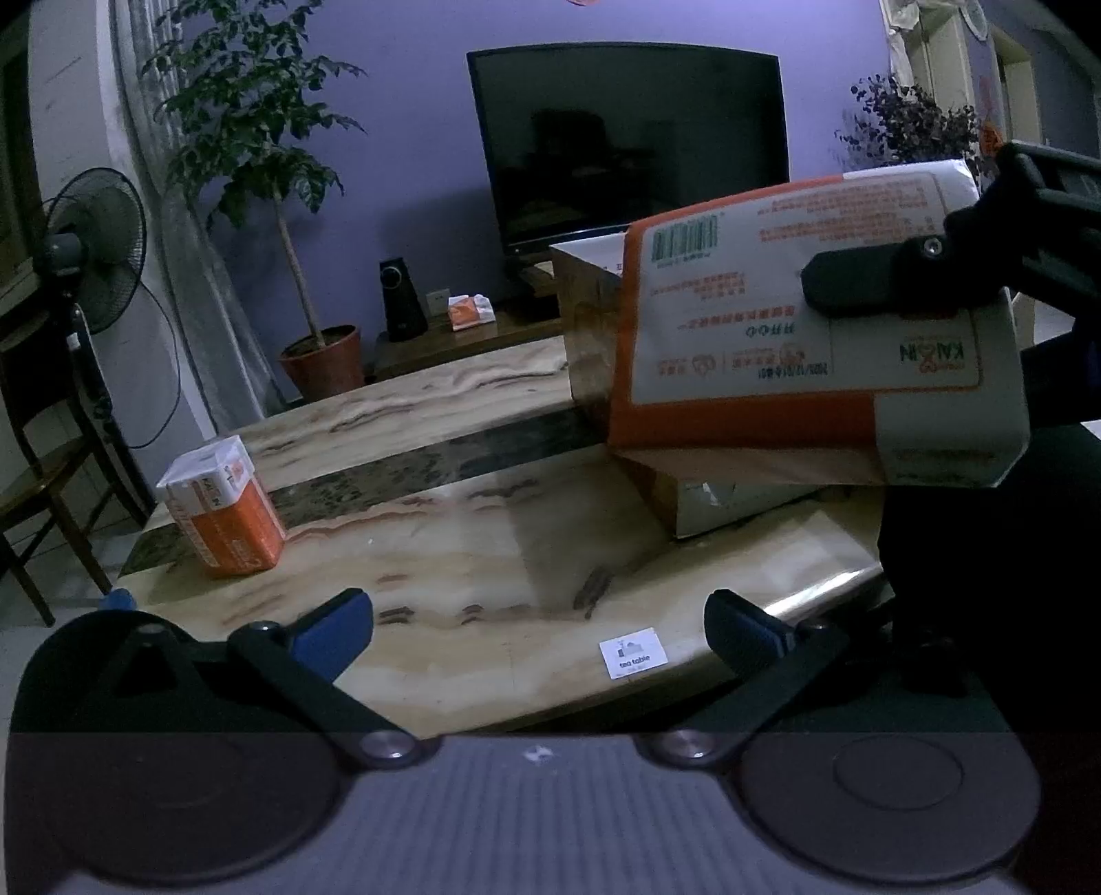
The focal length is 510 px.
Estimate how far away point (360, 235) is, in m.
1.457
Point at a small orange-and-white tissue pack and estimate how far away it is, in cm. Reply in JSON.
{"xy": [212, 492], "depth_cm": 42.2}
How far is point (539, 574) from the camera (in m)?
0.426
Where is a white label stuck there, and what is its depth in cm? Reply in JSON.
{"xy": [632, 654], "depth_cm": 34.6}
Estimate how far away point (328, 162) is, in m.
1.304
